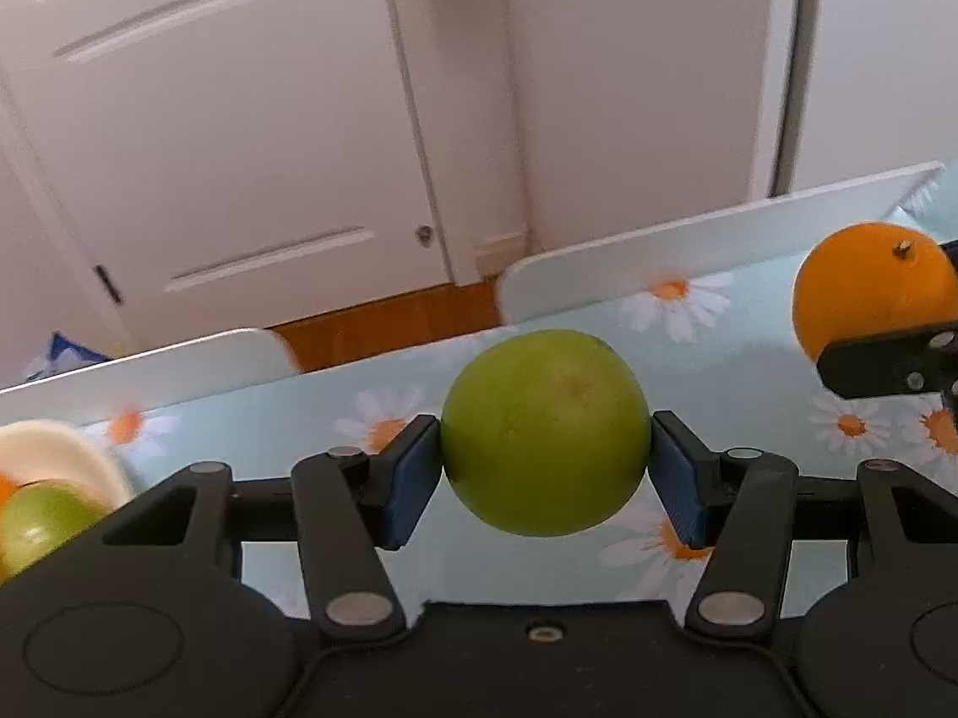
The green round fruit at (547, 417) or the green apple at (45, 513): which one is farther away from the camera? The green apple is the farther one.
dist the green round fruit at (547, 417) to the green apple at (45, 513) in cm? Best guess: 21.0cm.
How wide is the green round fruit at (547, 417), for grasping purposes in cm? My estimate is 4.4cm.
